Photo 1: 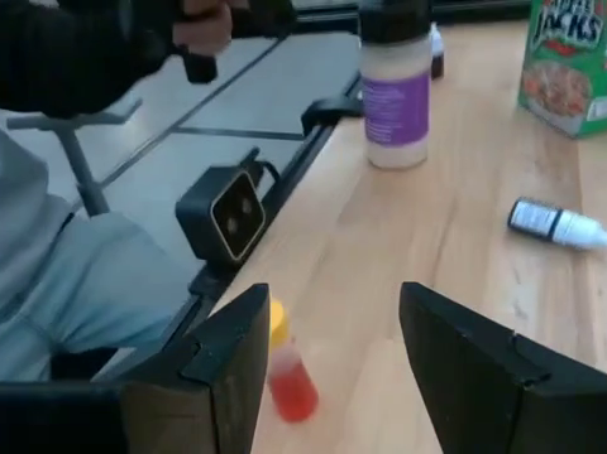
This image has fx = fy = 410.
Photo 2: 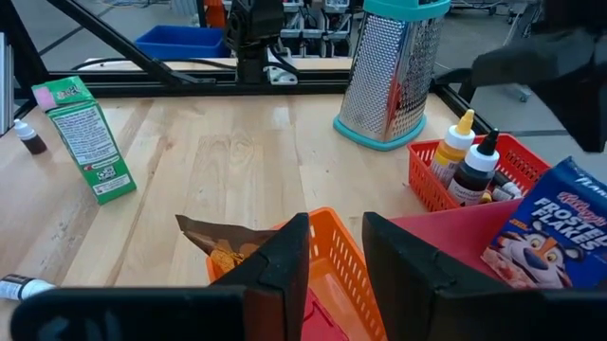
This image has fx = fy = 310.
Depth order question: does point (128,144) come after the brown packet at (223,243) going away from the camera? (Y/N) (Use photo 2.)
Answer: Y
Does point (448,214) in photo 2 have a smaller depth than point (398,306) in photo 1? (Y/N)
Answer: N
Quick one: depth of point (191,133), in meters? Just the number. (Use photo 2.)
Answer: 0.468
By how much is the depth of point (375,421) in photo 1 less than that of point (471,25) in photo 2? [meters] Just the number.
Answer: 3.660
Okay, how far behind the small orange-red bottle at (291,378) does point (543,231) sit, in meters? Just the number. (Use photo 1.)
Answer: 0.056
